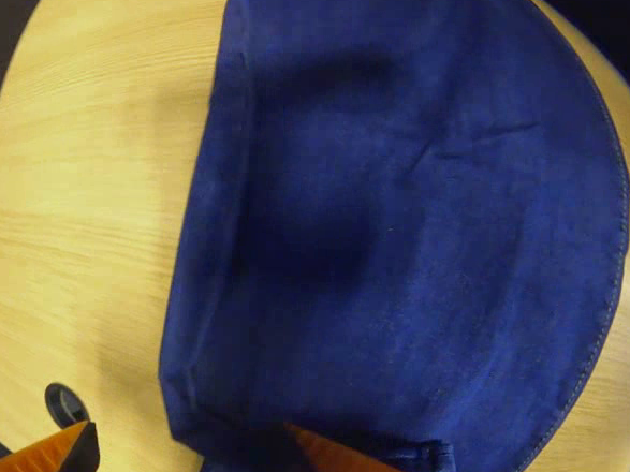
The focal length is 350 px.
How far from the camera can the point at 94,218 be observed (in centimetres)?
18.0

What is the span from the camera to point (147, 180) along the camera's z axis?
17.6 cm

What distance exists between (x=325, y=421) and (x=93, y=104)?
26.0cm

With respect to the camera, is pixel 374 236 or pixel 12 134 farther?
pixel 12 134

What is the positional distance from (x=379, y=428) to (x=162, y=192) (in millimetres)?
181

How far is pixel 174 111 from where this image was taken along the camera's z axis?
6.89 inches

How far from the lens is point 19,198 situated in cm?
19.2

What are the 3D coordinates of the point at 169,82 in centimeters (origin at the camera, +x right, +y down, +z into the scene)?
(-7.5, -10.9, 17.6)

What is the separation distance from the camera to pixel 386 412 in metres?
0.15

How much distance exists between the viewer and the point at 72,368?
7.06 inches

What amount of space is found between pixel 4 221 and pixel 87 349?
0.15 m

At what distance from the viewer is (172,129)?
174 millimetres

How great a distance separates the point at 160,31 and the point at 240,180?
139 millimetres

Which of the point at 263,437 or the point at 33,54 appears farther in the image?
the point at 33,54

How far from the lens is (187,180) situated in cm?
17.2

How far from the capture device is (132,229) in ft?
0.58

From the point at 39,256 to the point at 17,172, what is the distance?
0.288 feet

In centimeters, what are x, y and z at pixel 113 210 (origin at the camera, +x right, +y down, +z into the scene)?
(-11.7, -2.1, 17.8)

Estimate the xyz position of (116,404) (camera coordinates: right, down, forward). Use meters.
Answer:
(-0.125, 0.129, 0.173)

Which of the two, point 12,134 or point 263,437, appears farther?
point 12,134

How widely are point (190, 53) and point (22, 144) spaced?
163mm
